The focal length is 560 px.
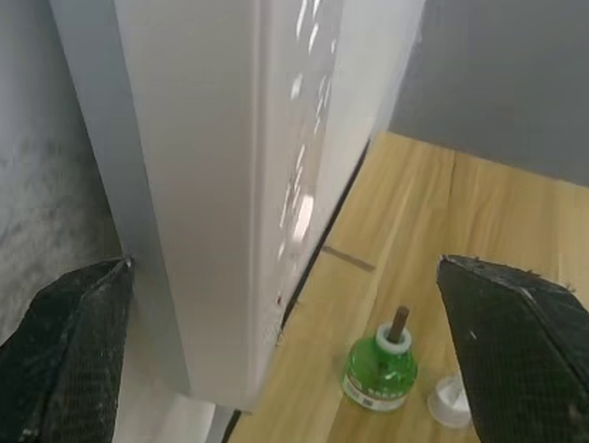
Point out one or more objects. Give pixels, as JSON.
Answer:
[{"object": "little white cap", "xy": [447, 398]}, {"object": "small green bottle", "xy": [379, 372]}]

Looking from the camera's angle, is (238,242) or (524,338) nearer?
(524,338)

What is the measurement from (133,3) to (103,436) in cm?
5.7

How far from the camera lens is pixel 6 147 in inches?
3.15

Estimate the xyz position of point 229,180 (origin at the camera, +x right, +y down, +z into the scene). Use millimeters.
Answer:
(-10, -6, 83)

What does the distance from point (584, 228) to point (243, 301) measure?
507 mm

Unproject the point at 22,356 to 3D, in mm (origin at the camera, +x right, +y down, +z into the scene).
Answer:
(-32, 16, 62)

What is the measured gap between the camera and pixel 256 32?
0.07m

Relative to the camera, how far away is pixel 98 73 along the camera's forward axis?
7.7 centimetres

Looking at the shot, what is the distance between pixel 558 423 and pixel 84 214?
0.268ft

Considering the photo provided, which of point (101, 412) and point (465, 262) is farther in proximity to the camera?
point (465, 262)

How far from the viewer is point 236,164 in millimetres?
80

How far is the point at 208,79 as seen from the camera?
72mm

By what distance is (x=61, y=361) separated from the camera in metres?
0.06

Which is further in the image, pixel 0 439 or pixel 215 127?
pixel 215 127

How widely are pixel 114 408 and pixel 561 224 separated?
0.53 metres

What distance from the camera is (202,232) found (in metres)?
0.09

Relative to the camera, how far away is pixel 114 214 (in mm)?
98
